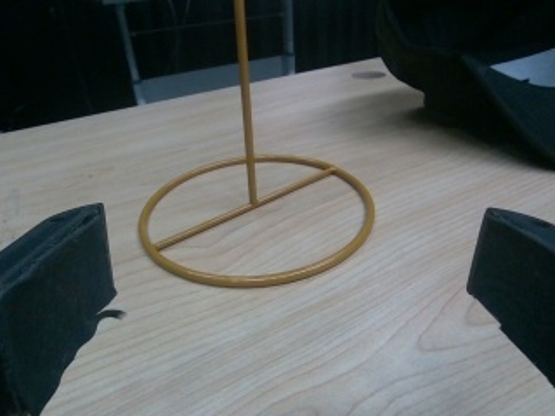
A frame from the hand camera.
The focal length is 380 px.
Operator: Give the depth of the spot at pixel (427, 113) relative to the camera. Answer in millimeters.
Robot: Roughly 414 millimeters from the viewpoint.
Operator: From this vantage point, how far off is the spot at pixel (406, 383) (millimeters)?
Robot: It's roughly 149 millimeters from the lens.
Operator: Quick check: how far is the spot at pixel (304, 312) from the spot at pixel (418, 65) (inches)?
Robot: Around 9.8 inches.
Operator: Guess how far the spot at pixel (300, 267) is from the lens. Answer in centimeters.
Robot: Somewhere near 21.0 centimeters.
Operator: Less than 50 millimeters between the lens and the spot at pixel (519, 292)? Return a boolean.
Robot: false
